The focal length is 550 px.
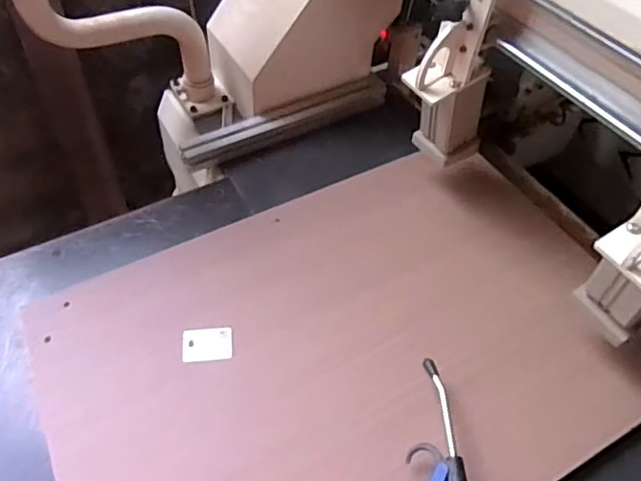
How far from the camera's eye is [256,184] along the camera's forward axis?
0.925 metres

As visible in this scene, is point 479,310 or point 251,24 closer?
point 479,310

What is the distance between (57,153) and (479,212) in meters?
1.174

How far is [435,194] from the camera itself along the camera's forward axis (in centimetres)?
87.9

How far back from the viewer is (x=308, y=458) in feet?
2.156

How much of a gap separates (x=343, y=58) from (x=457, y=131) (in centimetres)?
28.6

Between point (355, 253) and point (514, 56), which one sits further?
point (355, 253)

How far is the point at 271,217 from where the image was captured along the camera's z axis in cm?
84.8

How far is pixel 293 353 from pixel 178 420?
0.515ft

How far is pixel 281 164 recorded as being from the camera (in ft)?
3.187

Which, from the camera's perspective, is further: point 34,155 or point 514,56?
point 34,155

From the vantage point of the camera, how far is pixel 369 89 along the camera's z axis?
1.017 meters

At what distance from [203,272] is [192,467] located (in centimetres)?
25.0

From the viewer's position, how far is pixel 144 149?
1.761 m

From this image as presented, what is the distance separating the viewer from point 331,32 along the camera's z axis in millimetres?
905

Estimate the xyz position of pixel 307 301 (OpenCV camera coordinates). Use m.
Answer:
(-0.021, 0.077, 0.760)

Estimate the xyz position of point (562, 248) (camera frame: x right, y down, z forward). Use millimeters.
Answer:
(339, 6, 817)

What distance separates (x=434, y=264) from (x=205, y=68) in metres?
0.548

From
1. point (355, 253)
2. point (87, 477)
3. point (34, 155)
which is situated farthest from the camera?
point (34, 155)

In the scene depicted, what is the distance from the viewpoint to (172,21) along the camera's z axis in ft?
3.031

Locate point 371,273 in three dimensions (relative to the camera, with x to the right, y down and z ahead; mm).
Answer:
(69, 42, 796)

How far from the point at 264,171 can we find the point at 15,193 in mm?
1009

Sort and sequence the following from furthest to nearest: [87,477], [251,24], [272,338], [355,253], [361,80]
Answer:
[361,80] > [251,24] > [355,253] > [272,338] > [87,477]
